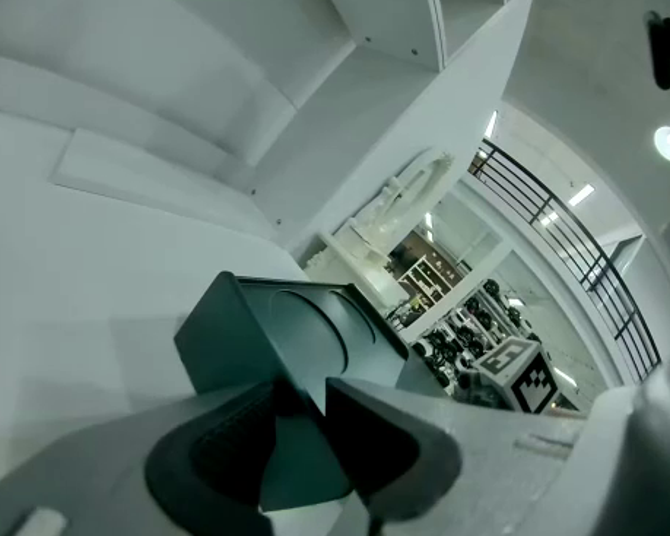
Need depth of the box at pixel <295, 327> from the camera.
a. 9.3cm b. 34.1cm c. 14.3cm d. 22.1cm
c.
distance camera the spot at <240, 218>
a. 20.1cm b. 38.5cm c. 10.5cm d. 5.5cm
b.
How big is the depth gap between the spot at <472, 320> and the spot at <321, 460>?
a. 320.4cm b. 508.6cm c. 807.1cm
a.
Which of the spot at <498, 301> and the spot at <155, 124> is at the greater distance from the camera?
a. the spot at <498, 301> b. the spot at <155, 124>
a.
